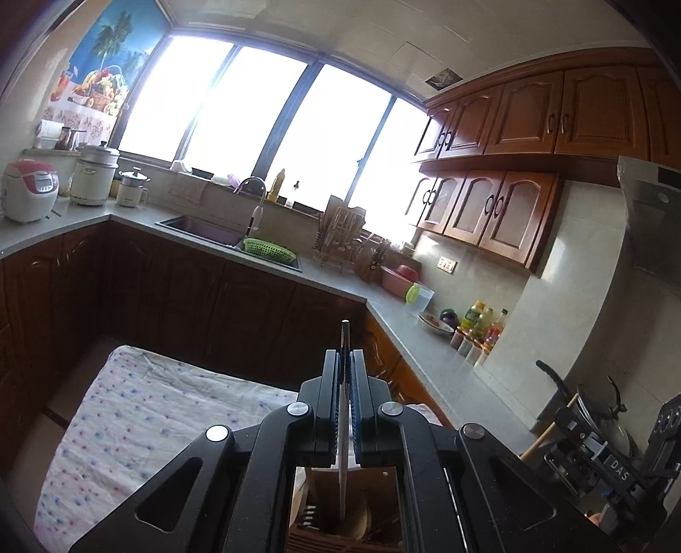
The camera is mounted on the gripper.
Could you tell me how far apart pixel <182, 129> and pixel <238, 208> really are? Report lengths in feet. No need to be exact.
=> 3 ft
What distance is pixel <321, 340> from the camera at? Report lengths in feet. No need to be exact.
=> 4 ft
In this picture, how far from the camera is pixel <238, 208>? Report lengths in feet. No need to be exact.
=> 5 ft
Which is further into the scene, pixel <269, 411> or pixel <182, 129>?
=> Pixel <182, 129>
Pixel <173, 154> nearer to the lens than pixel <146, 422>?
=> No
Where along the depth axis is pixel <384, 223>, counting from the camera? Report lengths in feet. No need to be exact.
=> 6 ft
